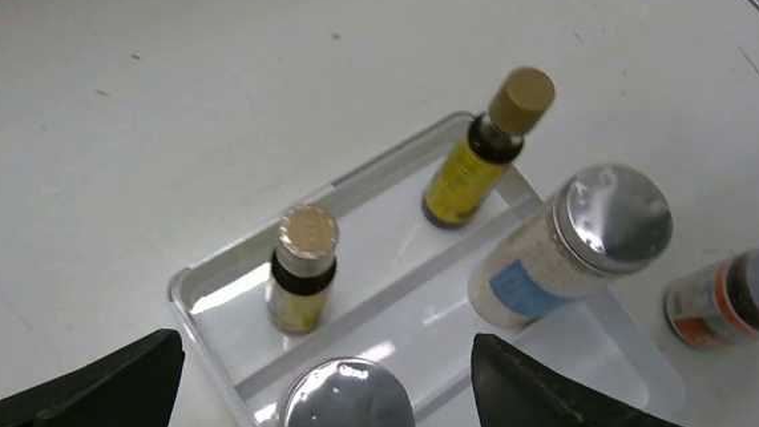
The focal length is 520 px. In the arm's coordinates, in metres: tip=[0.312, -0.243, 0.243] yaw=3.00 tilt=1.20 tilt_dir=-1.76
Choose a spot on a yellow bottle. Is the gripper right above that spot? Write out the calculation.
Yellow bottle: pixel (480, 157)
Where the gripper would land: (307, 380)
Error right in the image ≈ 0.105 m
Error up in the image ≈ 0.143 m
Image right, in the arm's axes = (cos(yaw), sin(yaw)) = (cos(3.00), sin(3.00)) = (-0.990, 0.141)
Image up, in the arm's axes = (-sin(yaw), cos(yaw)) = (-0.141, -0.990)
Move = error right × image right + error up × image up = 0.105 × (-0.990, 0.141) + 0.143 × (-0.141, -0.990) = (-0.124, -0.127) m
New position = tip + move = (0.312, -0.243) + (-0.124, -0.127) = (0.188, -0.370) m
Length of the move = √((-0.124)² + (-0.127)²) = 0.177 m
Lined up (within 0.02 m)? 0.177 ≥ 0.02, so no
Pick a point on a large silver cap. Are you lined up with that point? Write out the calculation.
Large silver cap: pixel (610, 210)
Where the gripper would land: (307, 380)
Error right in the image ≈ 0.150 m
Error up in the image ≈ 0.087 m
Image right, in the arm's axes = (cos(yaw), sin(yaw)) = (cos(3.00), sin(3.00)) = (-0.990, 0.141)
Image up, in the arm's axes = (-sin(yaw), cos(yaw)) = (-0.141, -0.990)
Move = error right × image right + error up × image up = 0.150 × (-0.990, 0.141) + 0.087 × (-0.141, -0.990) = (-0.161, -0.065) m
New position = tip + move = (0.312, -0.243) + (-0.161, -0.065) = (0.151, -0.308) m
Length of the move = √((-0.161)² + (-0.065)²) = 0.174 m
Lined up (within 0.02 m)? 0.174 ≥ 0.02, so no
